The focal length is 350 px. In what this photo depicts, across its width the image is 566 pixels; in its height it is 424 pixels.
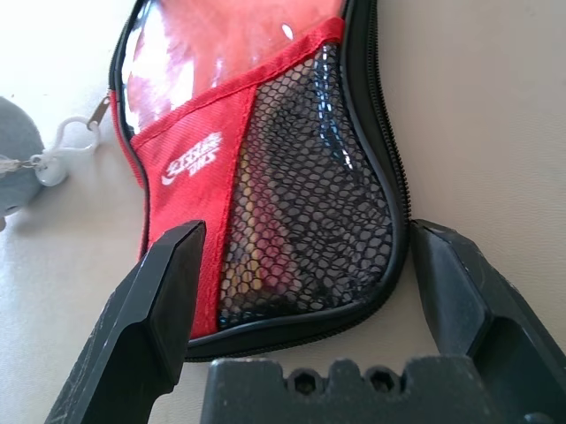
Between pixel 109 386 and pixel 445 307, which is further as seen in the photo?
pixel 445 307

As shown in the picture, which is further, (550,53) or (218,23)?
(218,23)

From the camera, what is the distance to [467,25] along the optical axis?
0.148 meters

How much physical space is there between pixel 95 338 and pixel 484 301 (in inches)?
3.26

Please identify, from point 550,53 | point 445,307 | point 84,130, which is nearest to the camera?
point 445,307

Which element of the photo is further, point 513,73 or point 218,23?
point 218,23

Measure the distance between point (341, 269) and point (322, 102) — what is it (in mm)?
67

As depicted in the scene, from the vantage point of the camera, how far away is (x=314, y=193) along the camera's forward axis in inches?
4.97

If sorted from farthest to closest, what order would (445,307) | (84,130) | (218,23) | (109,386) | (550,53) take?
1. (84,130)
2. (218,23)
3. (550,53)
4. (445,307)
5. (109,386)

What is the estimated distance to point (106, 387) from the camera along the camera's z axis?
63mm

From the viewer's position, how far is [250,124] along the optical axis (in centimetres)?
14.6

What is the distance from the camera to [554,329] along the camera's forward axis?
99 millimetres

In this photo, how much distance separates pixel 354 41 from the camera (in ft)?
0.457

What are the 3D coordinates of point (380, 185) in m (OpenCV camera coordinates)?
(0.035, -0.009, 0.120)

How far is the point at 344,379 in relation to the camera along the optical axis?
0.060m

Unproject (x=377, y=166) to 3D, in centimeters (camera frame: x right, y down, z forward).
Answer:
(3.5, -1.6, 12.2)

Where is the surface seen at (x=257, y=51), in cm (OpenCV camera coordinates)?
(-0.9, -7.5, 16.2)

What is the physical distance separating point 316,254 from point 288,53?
91mm

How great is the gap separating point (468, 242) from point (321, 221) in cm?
4.6

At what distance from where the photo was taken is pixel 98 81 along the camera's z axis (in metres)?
0.286

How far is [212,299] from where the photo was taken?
0.409 feet

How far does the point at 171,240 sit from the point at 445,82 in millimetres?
125

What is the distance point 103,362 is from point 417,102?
14.3 centimetres
